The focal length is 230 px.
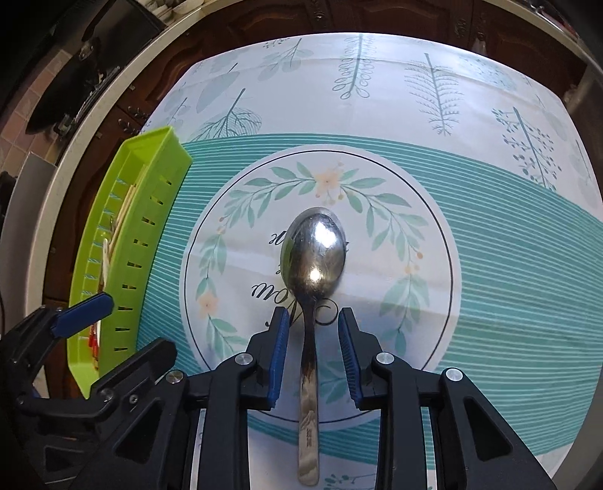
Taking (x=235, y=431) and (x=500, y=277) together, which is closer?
(x=235, y=431)

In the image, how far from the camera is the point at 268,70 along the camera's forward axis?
0.215 metres

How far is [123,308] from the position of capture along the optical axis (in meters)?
0.151

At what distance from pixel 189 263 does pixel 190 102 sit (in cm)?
24.6

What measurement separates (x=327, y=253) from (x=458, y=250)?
0.084 m

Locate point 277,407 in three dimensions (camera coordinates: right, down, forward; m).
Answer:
(-0.023, 0.098, 0.130)

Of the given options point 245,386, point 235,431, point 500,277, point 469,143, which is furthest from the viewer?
point 469,143

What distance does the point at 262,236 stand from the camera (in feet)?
0.523

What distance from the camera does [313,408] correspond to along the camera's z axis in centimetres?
11.1

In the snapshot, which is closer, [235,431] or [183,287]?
[235,431]

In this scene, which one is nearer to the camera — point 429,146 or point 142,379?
point 142,379

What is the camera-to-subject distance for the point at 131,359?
7.5 centimetres

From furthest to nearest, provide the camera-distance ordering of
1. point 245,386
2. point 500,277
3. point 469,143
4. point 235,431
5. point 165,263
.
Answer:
point 165,263, point 469,143, point 500,277, point 245,386, point 235,431

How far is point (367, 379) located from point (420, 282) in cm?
7.8

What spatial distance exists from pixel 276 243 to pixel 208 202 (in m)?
0.078

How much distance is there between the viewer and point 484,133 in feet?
0.450

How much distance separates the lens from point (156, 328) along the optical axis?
16.7 centimetres

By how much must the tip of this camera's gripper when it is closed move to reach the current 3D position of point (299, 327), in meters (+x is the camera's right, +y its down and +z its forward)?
(-0.008, 0.005, 0.010)

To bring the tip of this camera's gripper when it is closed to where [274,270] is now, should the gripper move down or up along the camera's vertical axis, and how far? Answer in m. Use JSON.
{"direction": "up", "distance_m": 0.029}

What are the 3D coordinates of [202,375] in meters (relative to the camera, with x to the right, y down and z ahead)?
(-0.040, 0.043, 0.071)

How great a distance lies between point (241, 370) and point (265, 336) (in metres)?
0.024

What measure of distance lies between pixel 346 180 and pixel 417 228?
5.8 cm

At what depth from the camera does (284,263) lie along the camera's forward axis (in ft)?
0.459

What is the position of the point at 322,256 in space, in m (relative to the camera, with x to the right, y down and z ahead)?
(0.006, -0.002, 0.131)

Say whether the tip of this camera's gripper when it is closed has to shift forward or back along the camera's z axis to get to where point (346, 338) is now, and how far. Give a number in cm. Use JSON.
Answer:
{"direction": "back", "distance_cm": 3.4}

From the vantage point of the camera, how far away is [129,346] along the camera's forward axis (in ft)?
0.524

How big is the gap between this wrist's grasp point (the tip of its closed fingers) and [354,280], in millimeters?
35
